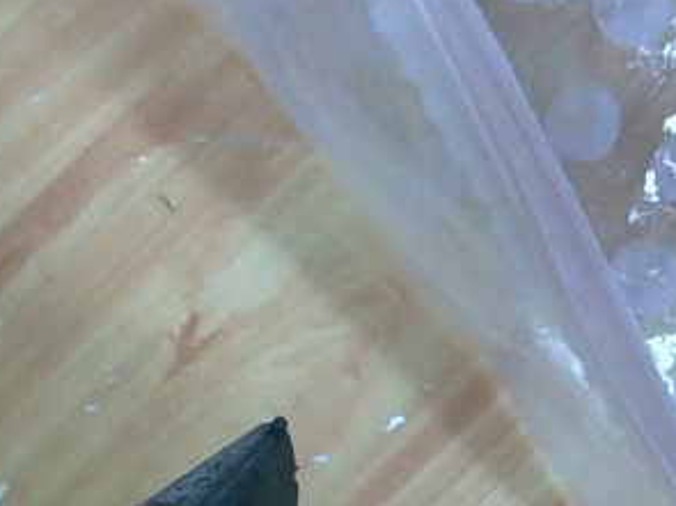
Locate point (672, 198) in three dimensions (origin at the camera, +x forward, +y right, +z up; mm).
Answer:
(318, 111, 19)

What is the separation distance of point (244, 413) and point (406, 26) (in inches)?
6.63

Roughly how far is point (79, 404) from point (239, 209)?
3.16 inches

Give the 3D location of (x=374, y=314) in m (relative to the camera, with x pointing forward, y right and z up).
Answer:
(0.328, 0.013, -0.021)

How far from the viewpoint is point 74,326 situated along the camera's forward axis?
0.34 m

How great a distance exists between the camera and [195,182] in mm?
342

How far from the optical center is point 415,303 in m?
0.33

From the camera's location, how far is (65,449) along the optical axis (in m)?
0.33

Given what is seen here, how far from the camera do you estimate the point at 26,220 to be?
1.130 ft

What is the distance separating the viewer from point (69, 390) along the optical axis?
1.088 feet

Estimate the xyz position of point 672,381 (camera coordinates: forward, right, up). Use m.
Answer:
(0.313, 0.110, -0.042)

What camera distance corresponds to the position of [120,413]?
329 mm

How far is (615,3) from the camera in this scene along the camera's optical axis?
1.086 feet

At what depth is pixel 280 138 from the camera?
343 millimetres

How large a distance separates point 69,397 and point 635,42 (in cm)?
21.9

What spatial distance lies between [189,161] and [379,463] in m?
0.12

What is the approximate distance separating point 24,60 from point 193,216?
0.08m
